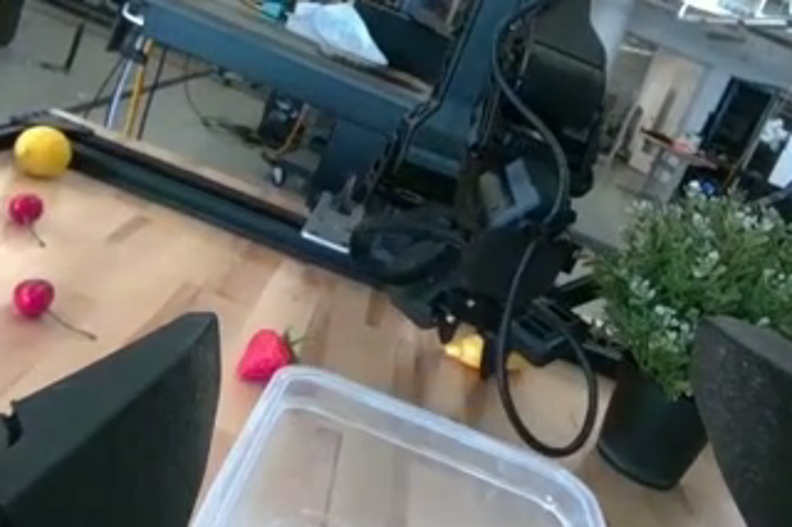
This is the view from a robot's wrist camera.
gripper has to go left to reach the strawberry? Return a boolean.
true
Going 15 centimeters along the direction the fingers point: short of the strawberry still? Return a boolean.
true
